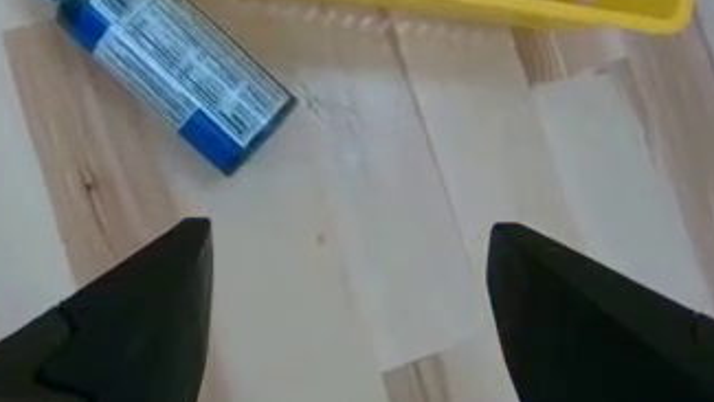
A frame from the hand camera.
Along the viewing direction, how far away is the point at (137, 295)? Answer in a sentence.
The distance between the lens and the point at (137, 295) is 77 mm.
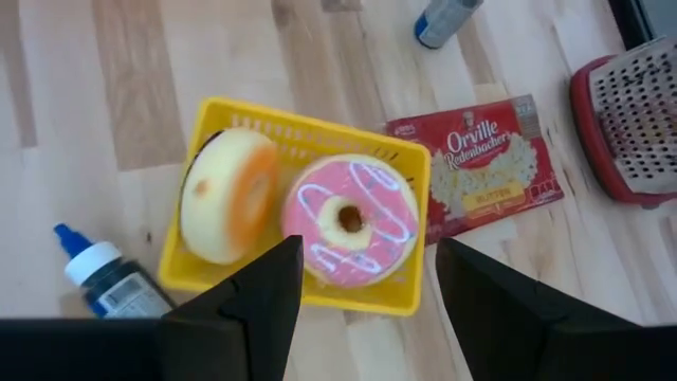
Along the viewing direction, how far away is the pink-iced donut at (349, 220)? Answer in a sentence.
The distance between the lens and the pink-iced donut at (349, 220) is 213 mm.
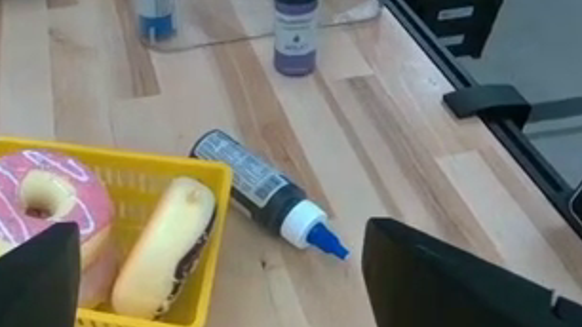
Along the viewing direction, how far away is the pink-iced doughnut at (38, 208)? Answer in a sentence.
The distance between the lens and the pink-iced doughnut at (38, 208) is 327 mm.
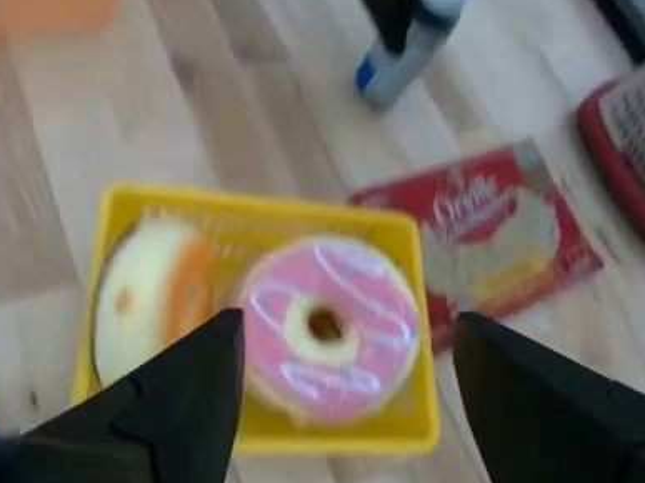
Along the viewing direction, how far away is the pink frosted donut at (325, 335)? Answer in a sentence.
The distance between the lens and the pink frosted donut at (325, 335) is 240 mm.
